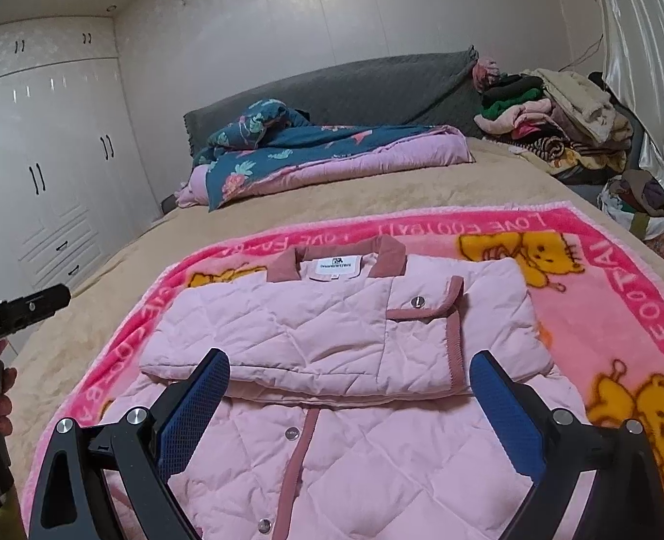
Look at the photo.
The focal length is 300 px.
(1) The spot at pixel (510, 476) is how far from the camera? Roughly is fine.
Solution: Approx. 15 centimetres
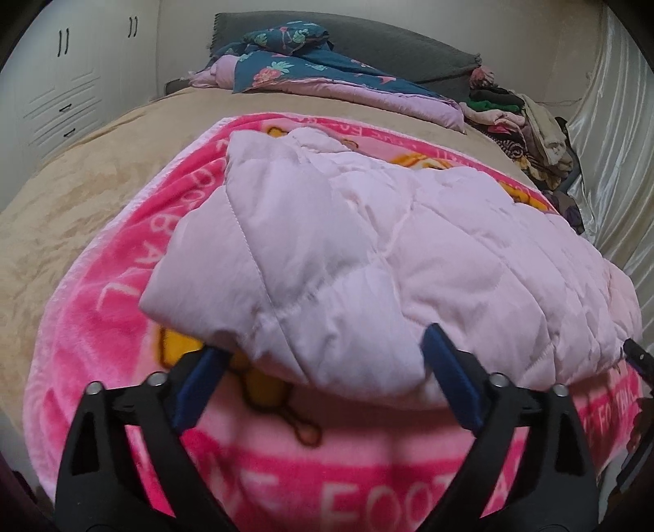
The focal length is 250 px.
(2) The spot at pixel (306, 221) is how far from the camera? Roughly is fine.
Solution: Approx. 12 centimetres
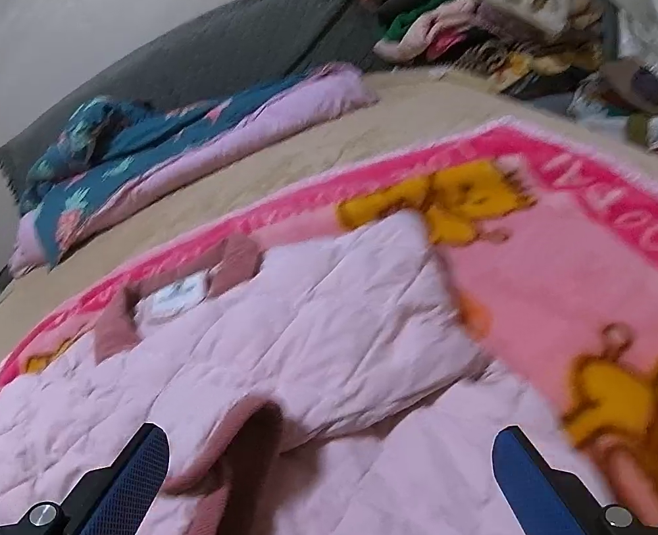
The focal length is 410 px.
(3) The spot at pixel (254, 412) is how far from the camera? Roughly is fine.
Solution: Approx. 20 centimetres
